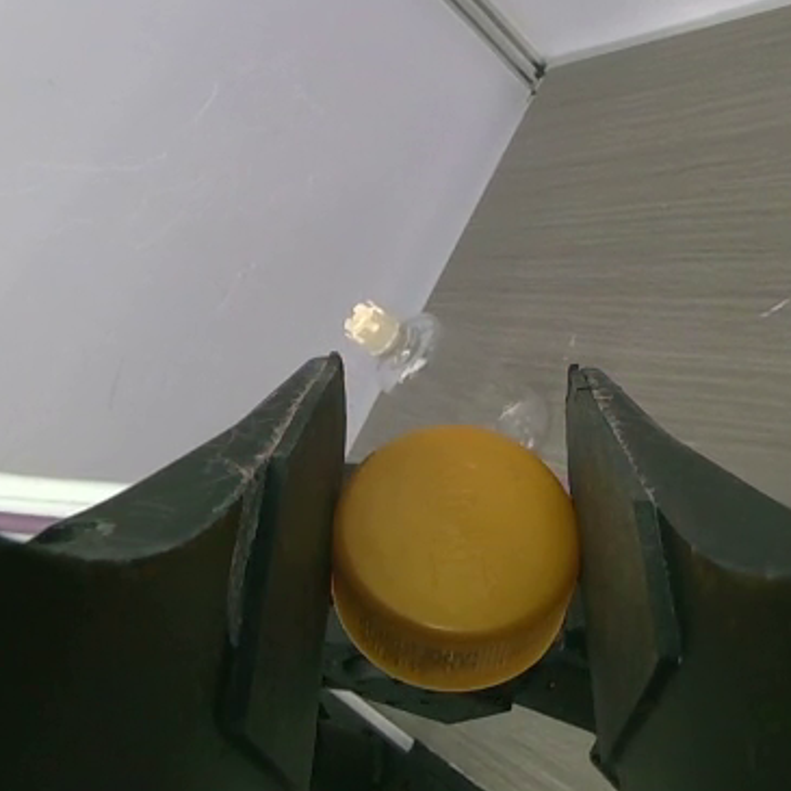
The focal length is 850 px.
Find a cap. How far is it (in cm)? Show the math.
Position in the image: (456, 534)
Endpoints: (456, 428), (456, 690)
Size in the image = 690 - 428 = 262 px
Real size ≈ 3.8 cm
Depth = focal length * real size / size in the image = 850 * 3.8 / 262 = 12.3 cm
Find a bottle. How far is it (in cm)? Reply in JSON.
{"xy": [460, 393], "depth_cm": 80.2}
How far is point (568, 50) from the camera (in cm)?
104.7
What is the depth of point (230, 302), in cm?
87.4
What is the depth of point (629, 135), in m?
0.845
